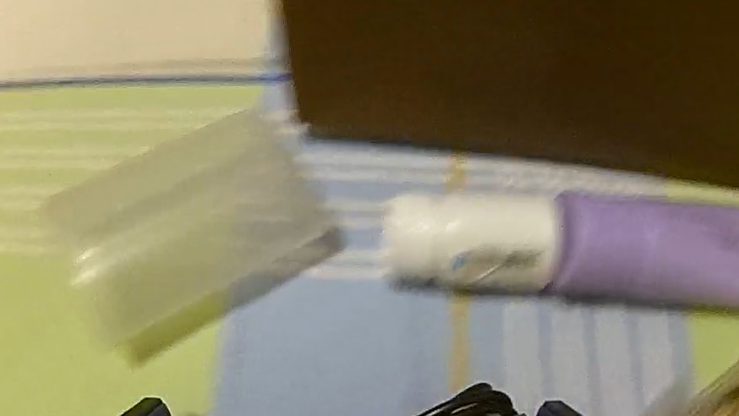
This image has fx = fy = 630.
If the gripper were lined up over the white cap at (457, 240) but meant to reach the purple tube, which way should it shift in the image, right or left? right
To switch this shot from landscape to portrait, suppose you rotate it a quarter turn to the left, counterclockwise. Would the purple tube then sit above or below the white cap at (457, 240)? above
